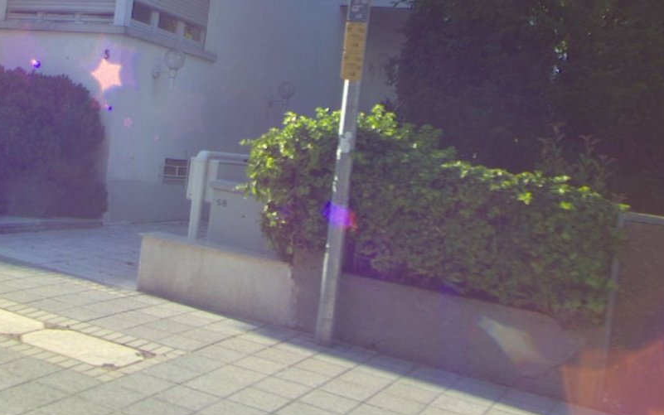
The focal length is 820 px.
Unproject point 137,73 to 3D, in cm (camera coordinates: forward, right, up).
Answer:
(1107, -271, 180)

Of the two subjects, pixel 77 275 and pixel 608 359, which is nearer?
pixel 608 359

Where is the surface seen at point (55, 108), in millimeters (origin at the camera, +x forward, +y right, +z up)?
(10144, -3570, 1234)

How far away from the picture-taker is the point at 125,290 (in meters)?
6.95

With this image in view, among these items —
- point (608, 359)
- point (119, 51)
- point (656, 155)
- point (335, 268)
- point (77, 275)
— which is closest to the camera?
point (608, 359)

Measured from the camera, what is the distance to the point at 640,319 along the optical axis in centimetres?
562

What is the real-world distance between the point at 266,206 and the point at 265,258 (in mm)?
482

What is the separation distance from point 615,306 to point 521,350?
0.65 m

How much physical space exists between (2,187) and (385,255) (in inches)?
208

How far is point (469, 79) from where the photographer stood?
33.0 ft

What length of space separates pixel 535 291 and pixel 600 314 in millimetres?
416

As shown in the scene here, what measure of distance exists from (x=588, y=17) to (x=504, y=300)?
4.74 metres

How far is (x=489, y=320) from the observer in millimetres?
5920

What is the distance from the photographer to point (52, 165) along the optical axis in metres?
9.70

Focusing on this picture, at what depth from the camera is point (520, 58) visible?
37.8 ft

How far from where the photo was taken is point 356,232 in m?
6.20

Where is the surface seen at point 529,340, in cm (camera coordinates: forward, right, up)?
(584, 127, -85)

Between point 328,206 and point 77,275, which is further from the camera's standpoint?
point 77,275

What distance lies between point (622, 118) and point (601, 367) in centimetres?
481

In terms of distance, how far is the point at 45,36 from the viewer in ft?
36.5

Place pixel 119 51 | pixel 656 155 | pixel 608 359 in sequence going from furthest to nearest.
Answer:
pixel 119 51, pixel 656 155, pixel 608 359

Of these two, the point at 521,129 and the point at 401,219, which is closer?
the point at 401,219

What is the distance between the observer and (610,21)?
11371 mm
